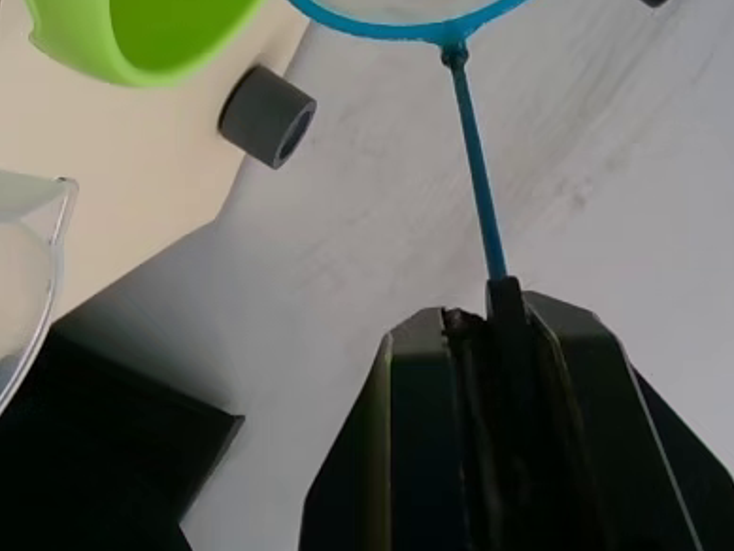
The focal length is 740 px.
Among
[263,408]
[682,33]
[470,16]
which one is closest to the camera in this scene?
[470,16]

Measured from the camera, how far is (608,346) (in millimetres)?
73

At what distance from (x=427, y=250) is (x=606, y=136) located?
0.587 feet

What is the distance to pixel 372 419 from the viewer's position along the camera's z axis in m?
0.068

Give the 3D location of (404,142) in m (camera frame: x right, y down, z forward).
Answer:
(0.032, -0.111, 0.625)

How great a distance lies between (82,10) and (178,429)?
2.265ft

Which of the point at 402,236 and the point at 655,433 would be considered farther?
the point at 402,236

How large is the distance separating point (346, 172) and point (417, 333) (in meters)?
0.573

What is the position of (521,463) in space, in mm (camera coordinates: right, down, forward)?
(15, 18, 68)

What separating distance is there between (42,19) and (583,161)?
489mm

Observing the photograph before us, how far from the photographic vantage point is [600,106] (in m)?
0.570

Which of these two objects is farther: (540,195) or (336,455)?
(540,195)

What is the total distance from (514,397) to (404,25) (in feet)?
0.409

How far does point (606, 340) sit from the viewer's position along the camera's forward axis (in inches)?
2.89

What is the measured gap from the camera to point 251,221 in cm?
68.9

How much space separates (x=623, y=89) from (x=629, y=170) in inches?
2.50

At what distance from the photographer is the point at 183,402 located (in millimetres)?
795

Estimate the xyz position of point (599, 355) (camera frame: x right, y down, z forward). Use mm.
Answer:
(23, 8, 71)

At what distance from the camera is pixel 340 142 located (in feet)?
2.086

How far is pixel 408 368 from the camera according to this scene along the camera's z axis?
0.072m

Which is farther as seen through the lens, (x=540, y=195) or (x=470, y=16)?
(x=540, y=195)

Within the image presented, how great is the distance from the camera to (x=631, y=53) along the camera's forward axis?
0.551m

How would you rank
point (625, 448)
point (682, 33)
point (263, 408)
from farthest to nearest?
1. point (263, 408)
2. point (682, 33)
3. point (625, 448)
